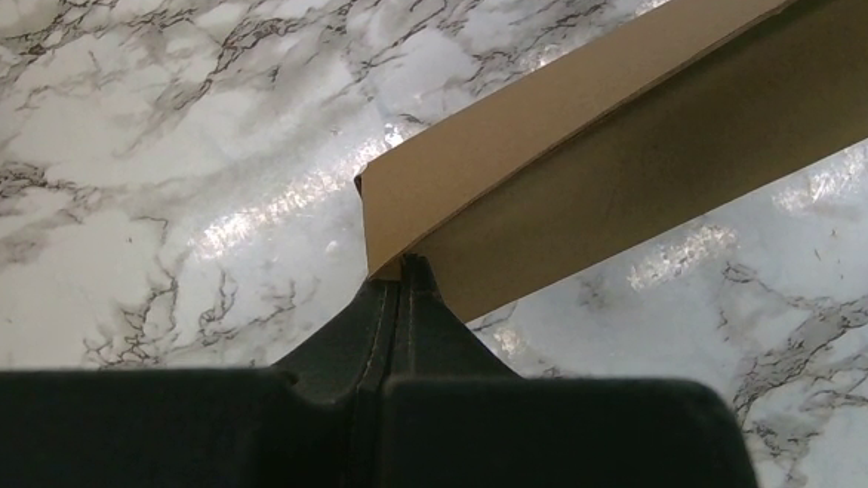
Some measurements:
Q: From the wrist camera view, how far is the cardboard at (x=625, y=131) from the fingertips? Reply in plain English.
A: Something like 7.0 centimetres.
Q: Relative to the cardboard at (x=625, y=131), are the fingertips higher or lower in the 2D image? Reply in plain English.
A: The fingertips are lower in the 2D image.
